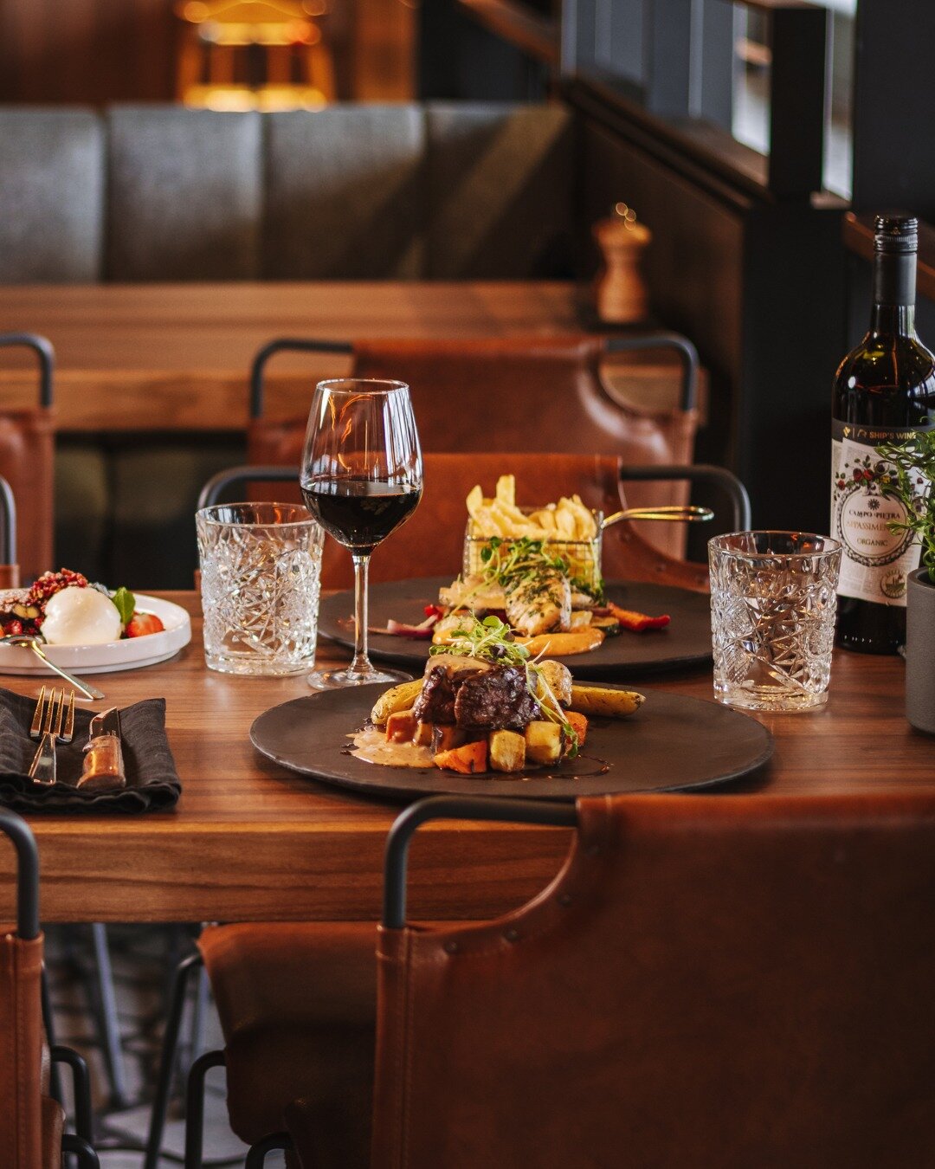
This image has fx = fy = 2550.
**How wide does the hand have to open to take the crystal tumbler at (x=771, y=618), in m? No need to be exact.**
approx. 0.07 metres

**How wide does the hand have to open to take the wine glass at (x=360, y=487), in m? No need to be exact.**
approx. 0.08 metres

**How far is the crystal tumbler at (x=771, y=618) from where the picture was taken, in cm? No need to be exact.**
approx. 153 centimetres

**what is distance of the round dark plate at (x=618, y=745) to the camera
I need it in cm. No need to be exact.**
approx. 144 centimetres

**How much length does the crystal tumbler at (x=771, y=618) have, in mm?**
approx. 108 millimetres

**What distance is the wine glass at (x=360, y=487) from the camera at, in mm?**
approx. 1566 millimetres

